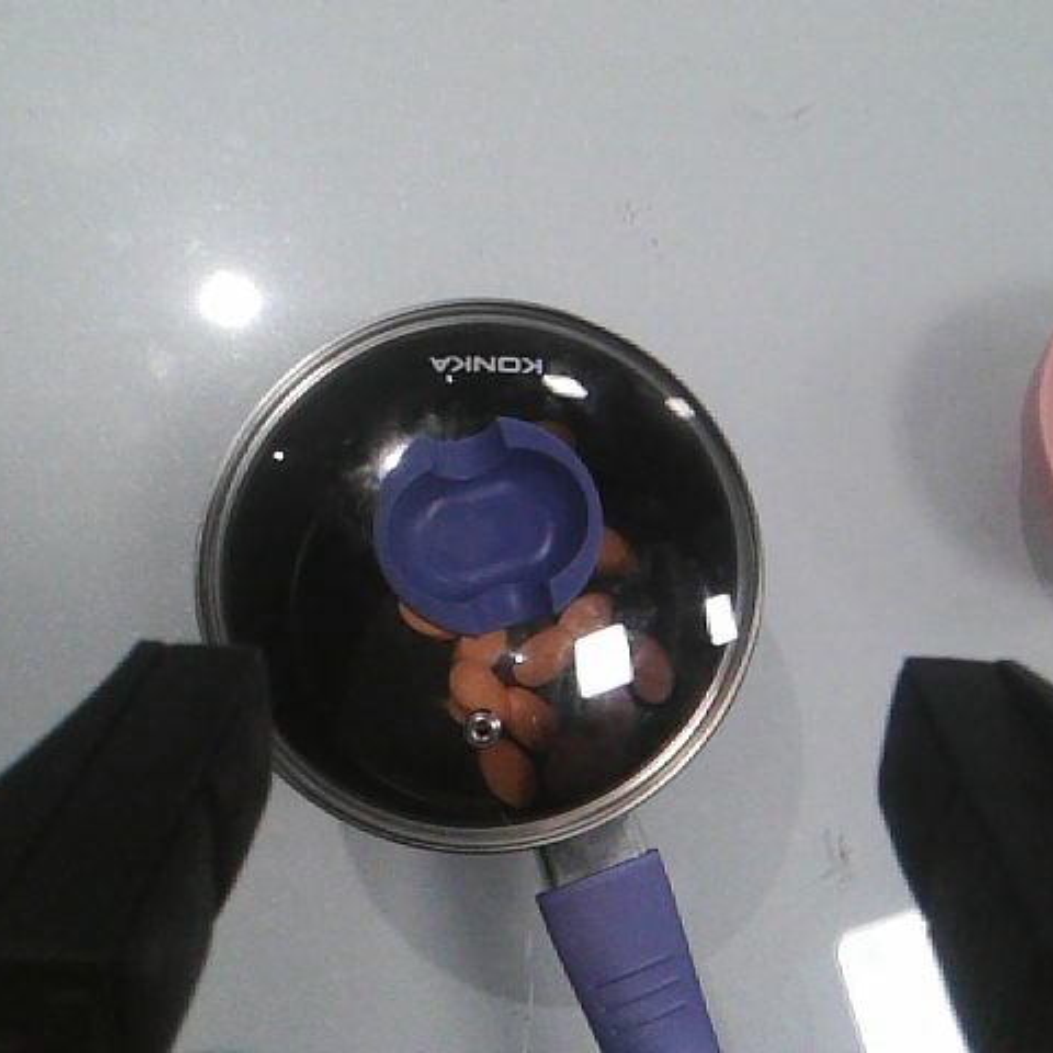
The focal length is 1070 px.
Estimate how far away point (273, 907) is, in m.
0.384
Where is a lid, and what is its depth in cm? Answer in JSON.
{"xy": [479, 531], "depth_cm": 29.0}
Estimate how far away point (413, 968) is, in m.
0.381
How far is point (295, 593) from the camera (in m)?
0.330
